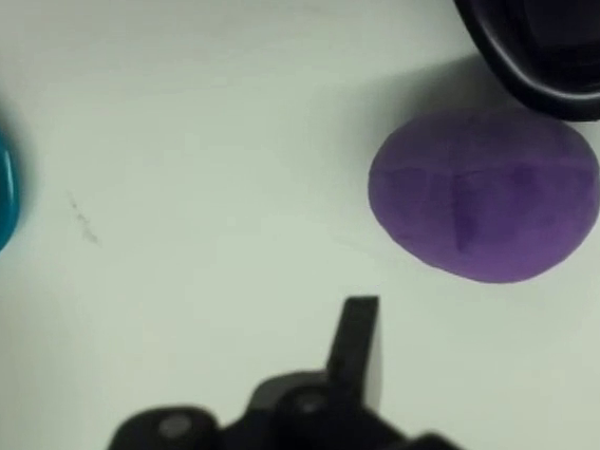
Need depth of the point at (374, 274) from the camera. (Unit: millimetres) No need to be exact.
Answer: 348
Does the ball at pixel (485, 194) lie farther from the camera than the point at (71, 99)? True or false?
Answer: False.
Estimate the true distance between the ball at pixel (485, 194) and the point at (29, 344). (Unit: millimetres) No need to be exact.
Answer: 255
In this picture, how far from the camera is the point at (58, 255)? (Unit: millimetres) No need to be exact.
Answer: 383
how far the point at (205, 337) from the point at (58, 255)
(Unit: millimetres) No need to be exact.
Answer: 77
